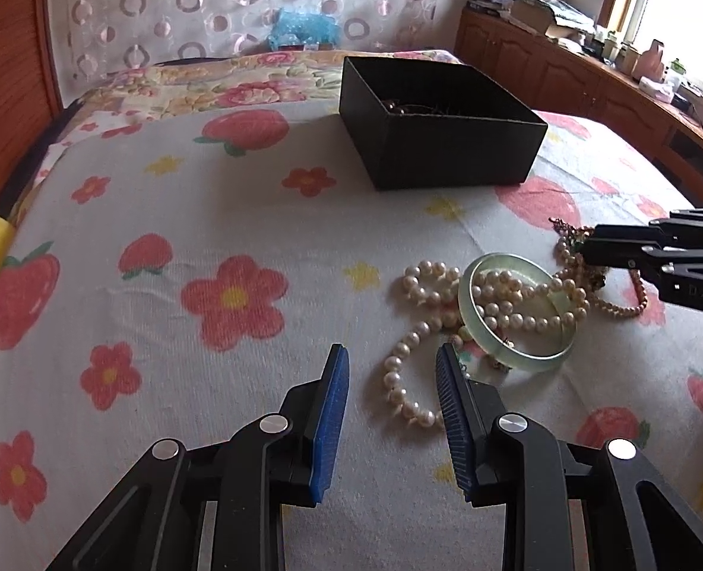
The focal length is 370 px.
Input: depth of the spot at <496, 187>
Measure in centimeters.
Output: Somewhere near 25.5 cm.
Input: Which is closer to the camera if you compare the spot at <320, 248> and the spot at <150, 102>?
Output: Going with the spot at <320, 248>.
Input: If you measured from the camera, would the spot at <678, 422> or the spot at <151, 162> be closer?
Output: The spot at <678, 422>, it seems.
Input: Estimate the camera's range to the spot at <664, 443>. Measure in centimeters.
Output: I'd say 12.9 cm.
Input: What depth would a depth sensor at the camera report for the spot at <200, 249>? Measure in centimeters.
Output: 19.5 cm.
